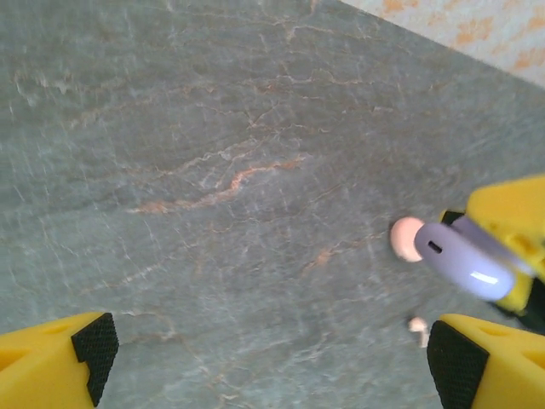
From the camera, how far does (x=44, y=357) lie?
6.6 cm

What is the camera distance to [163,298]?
0.265 m

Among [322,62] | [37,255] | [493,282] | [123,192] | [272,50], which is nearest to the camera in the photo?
[493,282]

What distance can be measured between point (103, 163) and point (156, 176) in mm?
42

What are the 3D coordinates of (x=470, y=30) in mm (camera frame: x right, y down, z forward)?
(301, -261, 495)

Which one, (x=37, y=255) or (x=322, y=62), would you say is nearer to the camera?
(x=37, y=255)

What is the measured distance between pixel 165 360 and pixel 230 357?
52mm

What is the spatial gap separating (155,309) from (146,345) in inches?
1.04

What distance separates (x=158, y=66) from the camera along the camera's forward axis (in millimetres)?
312

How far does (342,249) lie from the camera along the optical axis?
34.6 cm

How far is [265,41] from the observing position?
372mm

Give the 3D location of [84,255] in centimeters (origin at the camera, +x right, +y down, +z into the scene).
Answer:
(-13.8, 3.7, 25.0)

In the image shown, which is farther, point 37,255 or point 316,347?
point 316,347

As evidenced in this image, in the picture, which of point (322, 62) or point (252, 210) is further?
point (322, 62)

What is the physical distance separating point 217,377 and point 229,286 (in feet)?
0.234

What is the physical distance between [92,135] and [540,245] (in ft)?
0.988

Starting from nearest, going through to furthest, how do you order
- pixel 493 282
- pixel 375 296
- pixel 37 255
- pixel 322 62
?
pixel 493 282, pixel 37 255, pixel 375 296, pixel 322 62

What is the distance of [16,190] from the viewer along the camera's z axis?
242 mm

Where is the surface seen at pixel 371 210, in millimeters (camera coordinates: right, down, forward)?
(116, 6, 375)

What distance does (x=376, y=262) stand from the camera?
0.361m

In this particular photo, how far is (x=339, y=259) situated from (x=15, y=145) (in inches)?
11.62

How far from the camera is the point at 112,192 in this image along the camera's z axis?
26.9 centimetres

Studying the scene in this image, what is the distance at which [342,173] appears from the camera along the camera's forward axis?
371mm
